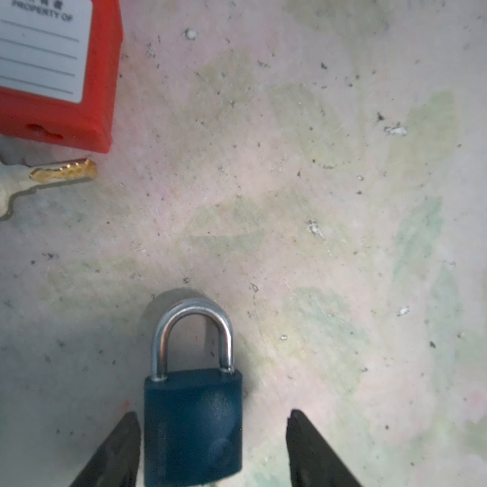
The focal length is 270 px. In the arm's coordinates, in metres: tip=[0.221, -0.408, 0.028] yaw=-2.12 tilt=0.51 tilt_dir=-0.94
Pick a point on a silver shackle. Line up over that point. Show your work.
Silver shackle: pixel (203, 307)
Going straight down, the gripper lands at: (206, 420)
Error right in the picture ≈ 0.001 m
Error up in the picture ≈ 0.036 m
Picture right, in the arm's axes = (cos(yaw), sin(yaw)) = (cos(-2.12), sin(-2.12)) = (-0.522, -0.853)
Picture up, in the arm's axes = (-sin(yaw), cos(yaw)) = (0.853, -0.522)
Move = error right · picture right + error up · picture up = 0.001 · (-0.522, -0.853) + 0.036 · (0.853, -0.522) = (0.030, -0.020) m
Goal = tip + move = (0.221, -0.408) + (0.030, -0.020) = (0.251, -0.428) m
Length of the move = √(0.030² + (-0.020)²) = 0.036 m
Lined up before moving (within 0.02 m)? 0.036 ≥ 0.02, so no
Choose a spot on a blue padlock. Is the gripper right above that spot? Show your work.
Blue padlock: pixel (192, 450)
Going straight down, the gripper lands at: (206, 420)
Error right in the picture ≈ -0.005 m
Error up in the picture ≈ -0.009 m
Picture right, in the arm's axes = (cos(yaw), sin(yaw)) = (cos(-2.12), sin(-2.12)) = (-0.522, -0.853)
Picture up, in the arm's axes = (-sin(yaw), cos(yaw)) = (0.853, -0.522)
Move = error right · picture right + error up · picture up = -0.005 · (-0.522, -0.853) + (-0.009) · (0.853, -0.522) = (-0.005, 0.009) m
Goal = tip + move = (0.221, -0.408) + (-0.005, 0.009) = (0.216, -0.399) m
Length of the move = √((-0.005)² + 0.009²) = 0.010 m
Lined up (within 0.02 m)? 0.010 < 0.02, so yes
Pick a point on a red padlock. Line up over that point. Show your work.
Red padlock: pixel (38, 88)
Going straight down, the gripper lands at: (206, 420)
Error right in the picture ≈ -0.051 m
Error up in the picture ≈ 0.101 m
Picture right, in the arm's axes = (cos(yaw), sin(yaw)) = (cos(-2.12), sin(-2.12)) = (-0.522, -0.853)
Picture up, in the arm's axes = (-sin(yaw), cos(yaw)) = (0.853, -0.522)
Move = error right · picture right + error up · picture up = -0.051 · (-0.522, -0.853) + 0.101 · (0.853, -0.522) = (0.113, -0.009) m
Goal = tip + move = (0.221, -0.408) + (0.113, -0.009) = (0.334, -0.417) m
Length of the move = √(0.113² + (-0.009)²) = 0.113 m
Lined up before moving (within 0.02 m)? 0.113 ≥ 0.02, so no
